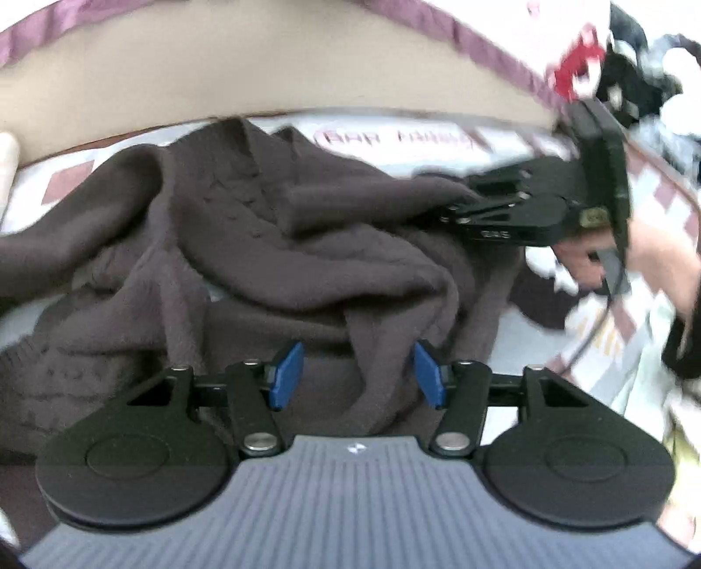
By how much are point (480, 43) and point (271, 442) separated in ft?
1.94

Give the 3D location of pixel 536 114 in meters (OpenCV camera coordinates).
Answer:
(0.412, -0.388, 0.603)

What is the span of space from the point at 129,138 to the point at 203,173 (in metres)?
0.19

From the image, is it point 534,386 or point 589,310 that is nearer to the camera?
point 534,386

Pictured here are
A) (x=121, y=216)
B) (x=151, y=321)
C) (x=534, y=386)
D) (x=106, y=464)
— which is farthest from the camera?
(x=121, y=216)

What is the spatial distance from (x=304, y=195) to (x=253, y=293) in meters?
0.09

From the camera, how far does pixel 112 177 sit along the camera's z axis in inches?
7.80

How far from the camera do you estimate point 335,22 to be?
0.33 m

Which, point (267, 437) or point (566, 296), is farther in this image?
point (566, 296)

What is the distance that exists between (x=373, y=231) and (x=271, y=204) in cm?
9.2

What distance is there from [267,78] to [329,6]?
0.13m

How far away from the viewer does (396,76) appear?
0.44m

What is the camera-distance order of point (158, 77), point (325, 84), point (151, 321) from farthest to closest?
point (325, 84), point (158, 77), point (151, 321)

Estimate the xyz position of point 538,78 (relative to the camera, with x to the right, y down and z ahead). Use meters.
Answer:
(0.368, -0.417, 0.497)

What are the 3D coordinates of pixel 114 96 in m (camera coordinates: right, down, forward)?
(-0.313, -0.239, 0.280)

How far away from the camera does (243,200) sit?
0.26 m

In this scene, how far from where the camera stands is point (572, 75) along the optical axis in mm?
515

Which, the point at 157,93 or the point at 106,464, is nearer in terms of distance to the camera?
the point at 106,464

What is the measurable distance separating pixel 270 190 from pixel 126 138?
0.26m

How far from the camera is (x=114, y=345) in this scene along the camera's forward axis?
0.15 metres

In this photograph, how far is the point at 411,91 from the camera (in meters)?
0.47

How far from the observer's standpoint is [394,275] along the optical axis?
202 millimetres

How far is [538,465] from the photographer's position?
0.05 m
